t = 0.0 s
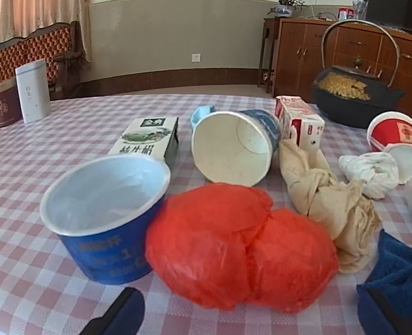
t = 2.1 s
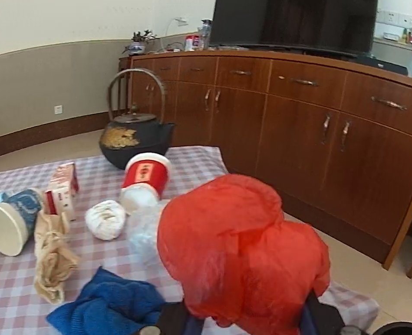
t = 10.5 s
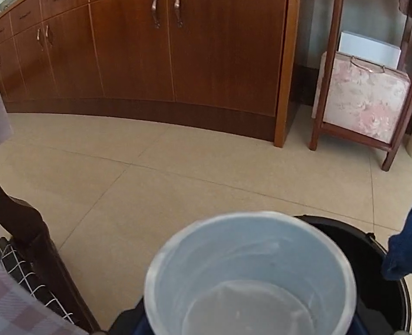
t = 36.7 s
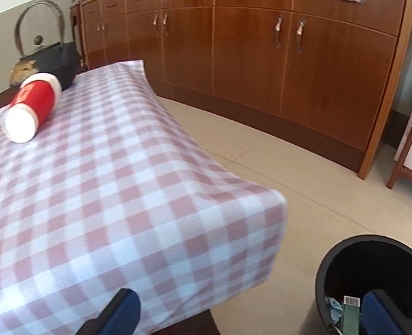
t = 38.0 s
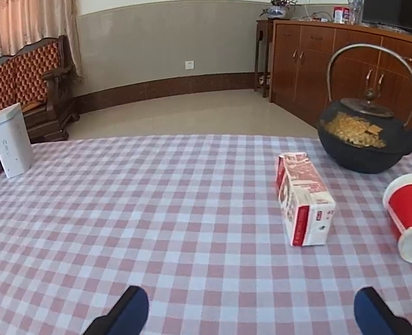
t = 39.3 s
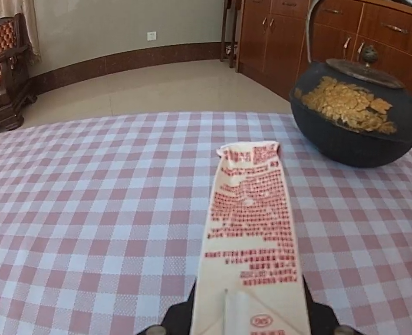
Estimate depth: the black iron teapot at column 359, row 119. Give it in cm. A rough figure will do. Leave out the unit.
21
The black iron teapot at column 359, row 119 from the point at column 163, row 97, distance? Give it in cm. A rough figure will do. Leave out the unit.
164
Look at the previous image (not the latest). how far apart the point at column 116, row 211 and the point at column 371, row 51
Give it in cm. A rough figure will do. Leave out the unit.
141
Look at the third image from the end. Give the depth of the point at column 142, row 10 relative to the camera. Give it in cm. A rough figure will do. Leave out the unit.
136
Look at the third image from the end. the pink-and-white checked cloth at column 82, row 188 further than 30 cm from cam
nope
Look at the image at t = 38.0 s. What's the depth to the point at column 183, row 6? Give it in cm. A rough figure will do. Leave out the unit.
220
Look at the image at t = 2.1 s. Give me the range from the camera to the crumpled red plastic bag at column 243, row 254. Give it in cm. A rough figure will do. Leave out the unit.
9
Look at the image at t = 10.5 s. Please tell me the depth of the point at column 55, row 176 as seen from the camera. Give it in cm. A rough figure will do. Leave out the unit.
89
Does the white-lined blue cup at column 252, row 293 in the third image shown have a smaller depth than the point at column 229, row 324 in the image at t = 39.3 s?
nope
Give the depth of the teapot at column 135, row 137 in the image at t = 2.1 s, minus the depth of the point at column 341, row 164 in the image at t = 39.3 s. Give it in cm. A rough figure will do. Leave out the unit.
21
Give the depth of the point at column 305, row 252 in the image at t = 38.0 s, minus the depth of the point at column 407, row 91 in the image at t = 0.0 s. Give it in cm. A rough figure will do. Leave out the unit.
-74
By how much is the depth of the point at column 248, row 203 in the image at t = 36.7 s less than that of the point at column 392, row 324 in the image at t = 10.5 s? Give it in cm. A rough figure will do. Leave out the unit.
4
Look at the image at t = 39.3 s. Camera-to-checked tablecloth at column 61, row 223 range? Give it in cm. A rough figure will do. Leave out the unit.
20
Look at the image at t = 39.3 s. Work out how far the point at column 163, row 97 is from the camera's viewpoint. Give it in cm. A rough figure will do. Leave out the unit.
173
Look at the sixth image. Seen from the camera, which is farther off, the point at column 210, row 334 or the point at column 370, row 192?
point at column 370, row 192
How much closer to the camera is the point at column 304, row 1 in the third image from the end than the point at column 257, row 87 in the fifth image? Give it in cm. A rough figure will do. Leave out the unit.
186
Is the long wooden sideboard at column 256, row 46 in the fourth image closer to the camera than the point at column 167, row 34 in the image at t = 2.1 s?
yep
